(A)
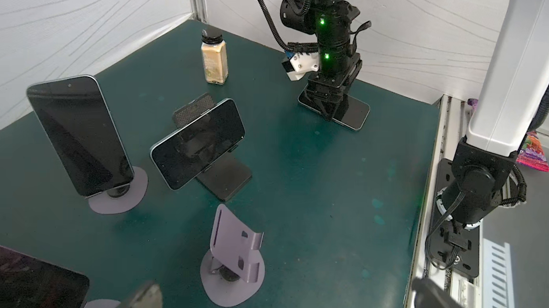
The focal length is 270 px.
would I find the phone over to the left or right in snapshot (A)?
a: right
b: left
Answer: b
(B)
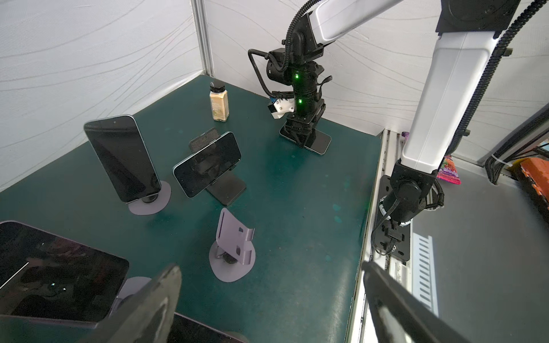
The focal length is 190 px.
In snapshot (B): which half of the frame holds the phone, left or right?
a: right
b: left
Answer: b
